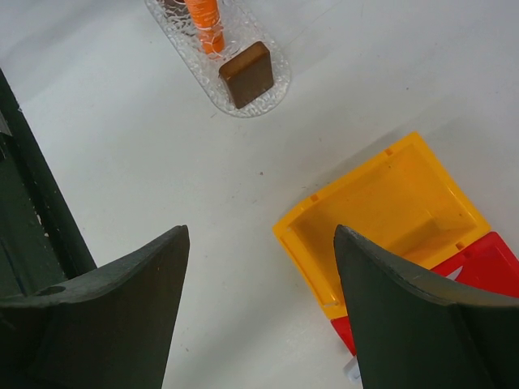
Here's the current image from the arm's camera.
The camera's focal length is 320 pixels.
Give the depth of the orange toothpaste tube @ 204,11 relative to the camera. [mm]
about 351 millimeters
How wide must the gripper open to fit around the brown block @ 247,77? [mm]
about 59 millimeters
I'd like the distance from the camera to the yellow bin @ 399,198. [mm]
about 382 millimeters
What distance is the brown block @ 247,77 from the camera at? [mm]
about 361 millimeters
